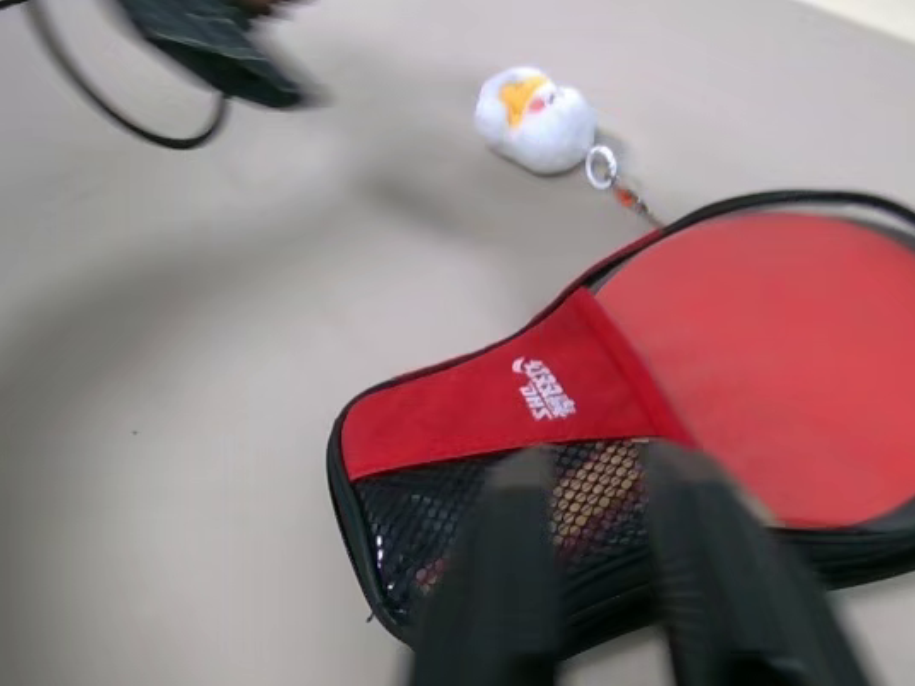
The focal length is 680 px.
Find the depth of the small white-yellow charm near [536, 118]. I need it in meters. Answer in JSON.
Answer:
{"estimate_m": 0.341}
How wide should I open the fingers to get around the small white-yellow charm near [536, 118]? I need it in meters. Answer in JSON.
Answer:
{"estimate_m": 0.045}
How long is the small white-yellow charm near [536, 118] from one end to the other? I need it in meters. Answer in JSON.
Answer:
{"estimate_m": 0.065}
